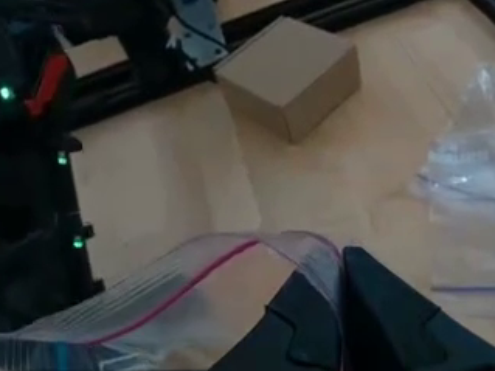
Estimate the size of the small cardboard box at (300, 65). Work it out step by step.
True size ≈ 12.5 cm
Edge pixels: (243, 117), (335, 34)
Size in pixels = √((335 − 243)² + (117 − 34)²) = 124 px
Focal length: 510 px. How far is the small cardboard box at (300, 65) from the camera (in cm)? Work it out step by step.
Depth = focal length × true size / size in pixels = 510 × 12.5 / 124 = 51.4 cm
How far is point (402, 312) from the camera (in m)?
0.072
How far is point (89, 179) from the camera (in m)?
0.538
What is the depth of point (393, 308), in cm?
7.3
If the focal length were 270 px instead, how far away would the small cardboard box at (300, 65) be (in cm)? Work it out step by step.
Depth = focal length × true size / size in pixels = 270 × 12.5 / 124 = 27.2 cm
